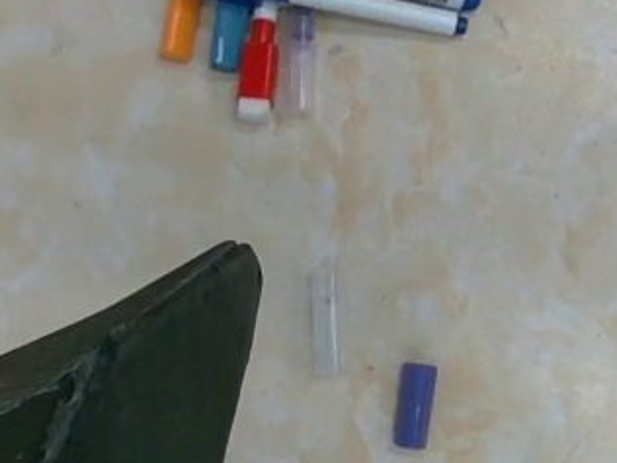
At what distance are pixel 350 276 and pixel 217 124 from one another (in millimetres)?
80

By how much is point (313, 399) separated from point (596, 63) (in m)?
0.175

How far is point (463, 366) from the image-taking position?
1.061ft

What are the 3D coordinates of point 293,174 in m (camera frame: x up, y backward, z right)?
(0.022, -0.341, -0.004)

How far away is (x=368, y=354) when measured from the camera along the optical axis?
0.329 metres

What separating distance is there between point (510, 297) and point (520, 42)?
0.105m

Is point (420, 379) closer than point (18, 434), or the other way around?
point (18, 434)

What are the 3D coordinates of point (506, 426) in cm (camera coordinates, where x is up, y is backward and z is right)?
(-7.4, -31.9, 7.5)

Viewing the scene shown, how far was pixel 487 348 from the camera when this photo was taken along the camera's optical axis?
323 millimetres

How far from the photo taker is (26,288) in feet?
1.144

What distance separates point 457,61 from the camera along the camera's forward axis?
13.31 inches

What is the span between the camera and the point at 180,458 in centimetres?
12.2

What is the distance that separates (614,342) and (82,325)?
0.823ft

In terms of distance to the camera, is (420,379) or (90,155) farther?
(90,155)

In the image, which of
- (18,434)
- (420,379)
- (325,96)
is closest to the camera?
(18,434)

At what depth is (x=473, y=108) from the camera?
13.19 inches

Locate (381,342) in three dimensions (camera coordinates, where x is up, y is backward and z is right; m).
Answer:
(-0.042, -0.329, 0.029)

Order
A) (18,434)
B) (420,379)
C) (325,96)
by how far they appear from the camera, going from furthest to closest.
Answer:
(325,96) → (420,379) → (18,434)

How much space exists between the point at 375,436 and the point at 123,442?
0.754 ft

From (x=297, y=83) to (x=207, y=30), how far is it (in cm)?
4.6

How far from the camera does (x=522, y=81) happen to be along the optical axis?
33.4 cm

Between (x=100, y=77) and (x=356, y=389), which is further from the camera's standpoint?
(x=100, y=77)

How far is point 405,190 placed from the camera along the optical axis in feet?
1.098
